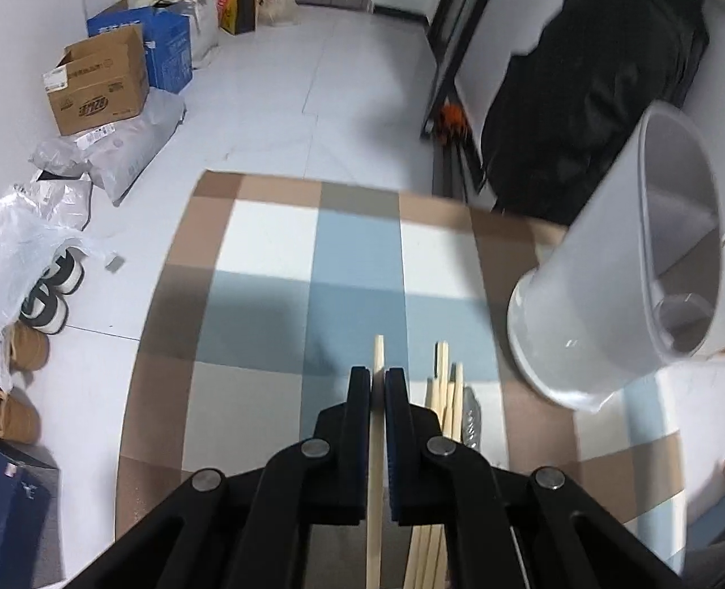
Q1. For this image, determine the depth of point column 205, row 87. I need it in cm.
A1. Maybe 98 cm.

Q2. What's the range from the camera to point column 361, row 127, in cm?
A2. Approximately 99 cm.

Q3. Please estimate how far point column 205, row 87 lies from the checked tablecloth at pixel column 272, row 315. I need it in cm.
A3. Around 118 cm, point to point.

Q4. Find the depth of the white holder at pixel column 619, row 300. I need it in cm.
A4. Maybe 13 cm.

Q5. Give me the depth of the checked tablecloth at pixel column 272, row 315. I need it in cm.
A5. Looks like 21 cm.

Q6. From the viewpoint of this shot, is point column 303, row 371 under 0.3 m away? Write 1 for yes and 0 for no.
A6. 1

